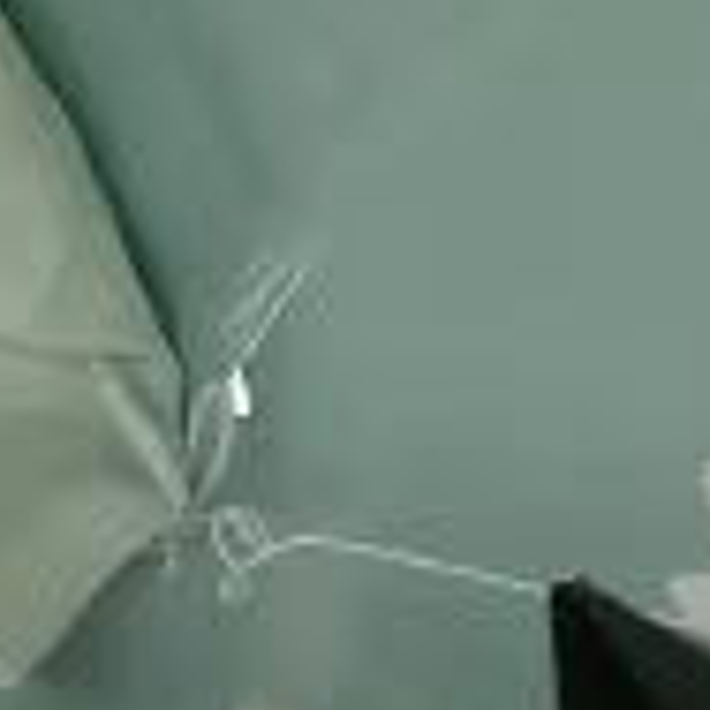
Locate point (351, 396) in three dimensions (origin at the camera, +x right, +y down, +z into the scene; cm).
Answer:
(-0.1, 0.6, 25.8)

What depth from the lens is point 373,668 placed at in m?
0.28

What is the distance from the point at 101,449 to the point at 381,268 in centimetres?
6.9

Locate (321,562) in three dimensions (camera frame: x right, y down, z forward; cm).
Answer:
(-0.6, 3.3, 27.7)

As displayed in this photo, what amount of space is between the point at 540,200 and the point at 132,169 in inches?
2.56

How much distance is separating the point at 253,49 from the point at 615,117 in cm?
5.2

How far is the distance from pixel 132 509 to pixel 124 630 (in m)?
0.03

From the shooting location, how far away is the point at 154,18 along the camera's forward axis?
0.790 ft

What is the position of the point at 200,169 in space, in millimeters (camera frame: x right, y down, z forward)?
(-23, -27, 250)

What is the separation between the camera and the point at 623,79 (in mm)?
213

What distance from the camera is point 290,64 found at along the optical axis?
23.4cm

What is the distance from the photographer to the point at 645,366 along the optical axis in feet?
0.76

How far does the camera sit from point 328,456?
26.5 cm

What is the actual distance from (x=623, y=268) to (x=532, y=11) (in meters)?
0.04

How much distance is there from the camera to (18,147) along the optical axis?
0.26 metres

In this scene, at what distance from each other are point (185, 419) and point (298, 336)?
31 millimetres

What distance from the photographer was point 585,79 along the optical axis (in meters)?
0.21

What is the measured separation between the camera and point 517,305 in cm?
23.6
